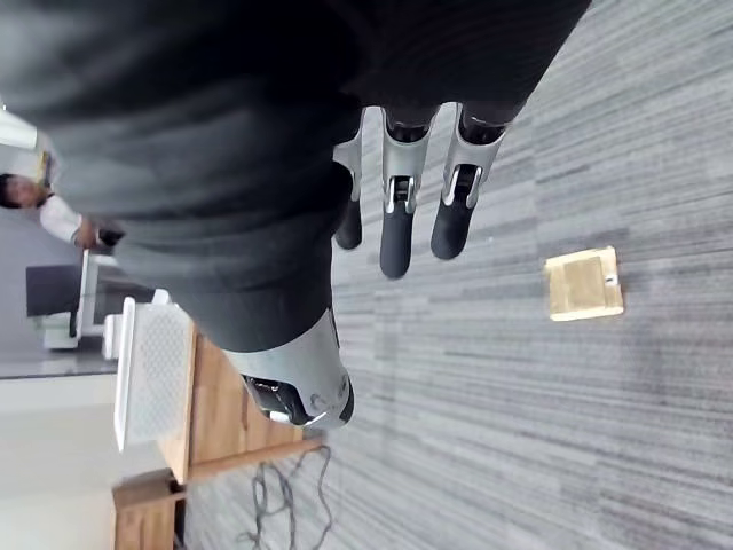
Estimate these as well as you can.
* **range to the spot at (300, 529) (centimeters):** 130.2
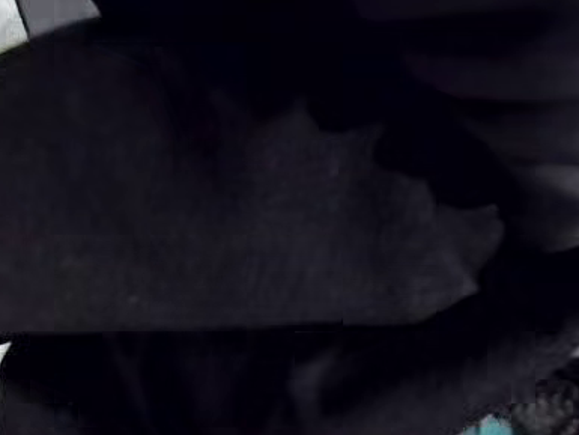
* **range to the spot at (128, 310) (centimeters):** 8.5
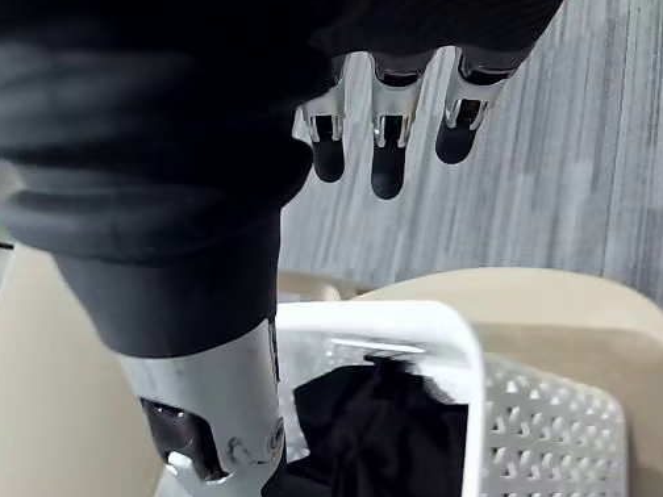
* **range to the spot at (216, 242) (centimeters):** 5.6
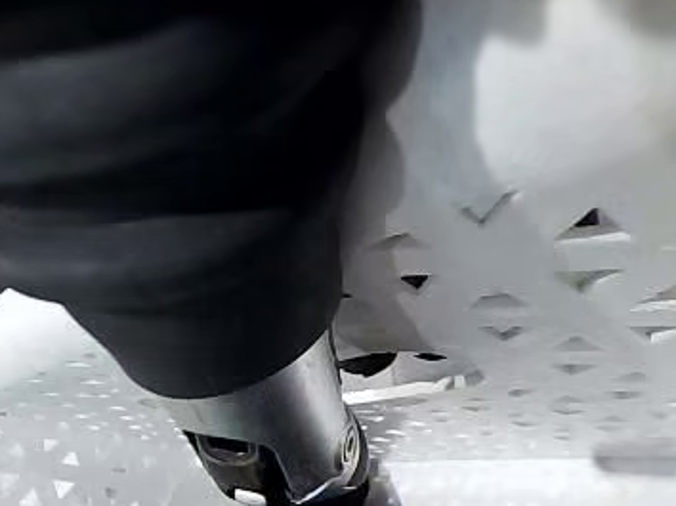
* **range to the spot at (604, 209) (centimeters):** 6.6
